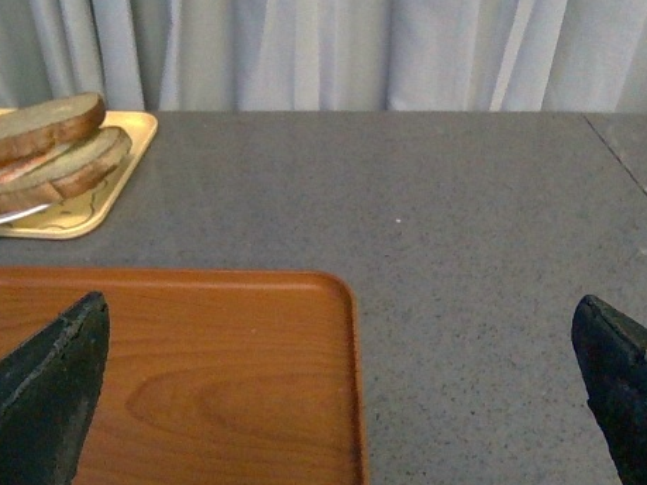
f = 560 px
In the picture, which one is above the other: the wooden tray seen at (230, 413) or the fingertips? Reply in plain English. In the picture, the fingertips are above the wooden tray seen at (230, 413).
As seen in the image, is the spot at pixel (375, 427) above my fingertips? No.
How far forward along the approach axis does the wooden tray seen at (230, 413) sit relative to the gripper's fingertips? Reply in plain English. In the gripper's forward direction, the gap from the tips to the wooden tray seen at (230, 413) measures 15.2 cm.
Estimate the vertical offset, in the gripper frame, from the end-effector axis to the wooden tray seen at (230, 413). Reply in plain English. The TCP, moving up or down in the tool frame to center on the wooden tray seen at (230, 413), needs to go 22.6 cm down.
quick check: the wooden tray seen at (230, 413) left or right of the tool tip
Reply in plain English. With respect to the fingers, the wooden tray seen at (230, 413) is located on the left.
